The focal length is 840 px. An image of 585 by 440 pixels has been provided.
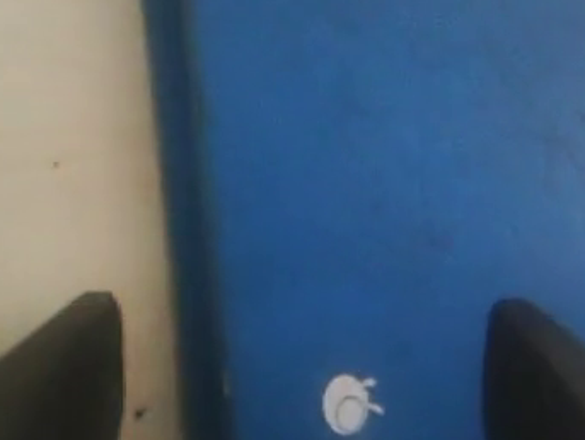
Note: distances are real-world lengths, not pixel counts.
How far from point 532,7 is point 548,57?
12 mm

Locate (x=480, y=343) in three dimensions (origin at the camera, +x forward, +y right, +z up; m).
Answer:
(0.155, 0.035, -0.023)

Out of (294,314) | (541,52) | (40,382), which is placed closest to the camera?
(40,382)

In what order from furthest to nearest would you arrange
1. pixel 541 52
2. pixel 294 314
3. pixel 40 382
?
pixel 541 52 → pixel 294 314 → pixel 40 382

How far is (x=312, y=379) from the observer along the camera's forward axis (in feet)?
0.447

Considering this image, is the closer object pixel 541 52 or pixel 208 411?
pixel 208 411

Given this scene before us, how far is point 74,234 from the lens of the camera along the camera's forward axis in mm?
144

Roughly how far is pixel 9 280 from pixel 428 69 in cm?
8.6

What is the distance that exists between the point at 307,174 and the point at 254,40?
0.025 metres

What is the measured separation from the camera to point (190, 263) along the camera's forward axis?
0.484ft

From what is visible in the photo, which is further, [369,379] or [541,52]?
[541,52]

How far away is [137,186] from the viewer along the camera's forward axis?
0.152m

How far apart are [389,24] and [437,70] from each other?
1.3 cm

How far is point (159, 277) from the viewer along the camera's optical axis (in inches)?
5.92

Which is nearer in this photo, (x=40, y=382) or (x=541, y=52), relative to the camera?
(x=40, y=382)

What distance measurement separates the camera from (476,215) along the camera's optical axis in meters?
0.162

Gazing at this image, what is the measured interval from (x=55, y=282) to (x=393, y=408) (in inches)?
2.35

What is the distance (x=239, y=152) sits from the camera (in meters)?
0.139

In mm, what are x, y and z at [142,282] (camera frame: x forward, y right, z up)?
(148, -26, -11)

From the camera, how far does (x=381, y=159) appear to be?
0.500 feet

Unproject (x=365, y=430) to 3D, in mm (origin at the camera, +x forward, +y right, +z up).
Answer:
(139, 12, -34)

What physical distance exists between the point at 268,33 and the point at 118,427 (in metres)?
0.070

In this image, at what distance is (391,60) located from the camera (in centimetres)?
15.9
